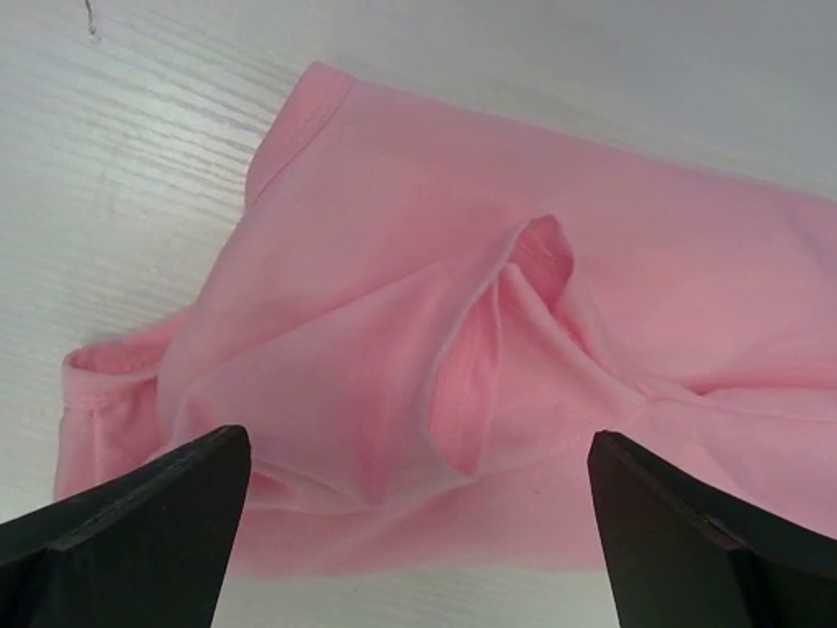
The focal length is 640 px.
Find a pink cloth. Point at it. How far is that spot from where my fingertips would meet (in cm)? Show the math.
Where the fingertips would meet: at (419, 444), depth ≈ 14.9 cm
Pink cloth: at (451, 291), depth ≈ 22.0 cm
Forward = object depth - fingertip depth = 22.0 - 14.9 = 7.1 cm
Right of the fingertips ≈ 0.8 cm
Down from the fingertips ≈ -4.4 cm
Straight-line distance = sqrt(forward^2 + right^2 + down^2) = sqrt(7.1^2 + 0.8^2 + (-4.4)^2) = 8.4 cm
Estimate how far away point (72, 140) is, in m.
0.205
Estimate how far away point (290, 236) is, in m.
0.215
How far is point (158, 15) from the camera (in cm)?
20.7
